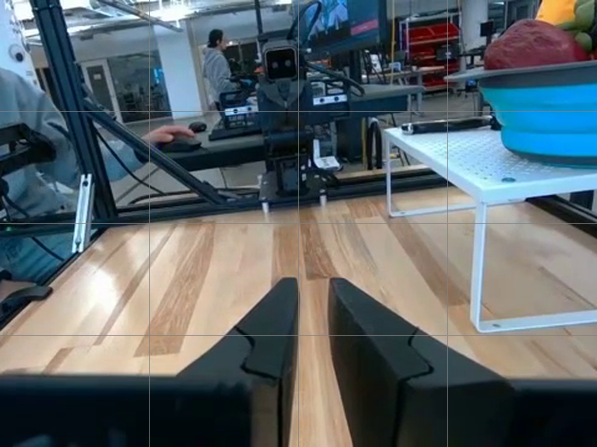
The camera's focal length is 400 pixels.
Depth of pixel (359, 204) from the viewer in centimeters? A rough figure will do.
around 72 centimetres

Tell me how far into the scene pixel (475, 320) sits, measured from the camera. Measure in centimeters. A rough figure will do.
around 37 centimetres

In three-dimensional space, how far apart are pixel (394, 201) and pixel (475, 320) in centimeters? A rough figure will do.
around 37 centimetres

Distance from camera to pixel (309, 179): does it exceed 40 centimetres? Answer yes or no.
yes

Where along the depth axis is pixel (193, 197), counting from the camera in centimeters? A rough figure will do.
around 81 centimetres

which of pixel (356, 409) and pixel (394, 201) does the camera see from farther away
pixel (394, 201)

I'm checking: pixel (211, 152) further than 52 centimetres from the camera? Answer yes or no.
yes

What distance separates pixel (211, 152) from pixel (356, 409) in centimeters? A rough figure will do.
around 104 centimetres

